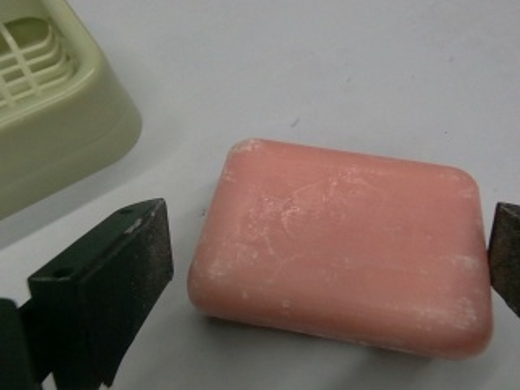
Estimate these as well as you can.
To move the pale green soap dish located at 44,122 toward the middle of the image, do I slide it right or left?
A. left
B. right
B. right
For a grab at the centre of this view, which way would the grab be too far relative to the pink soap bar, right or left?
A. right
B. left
B. left
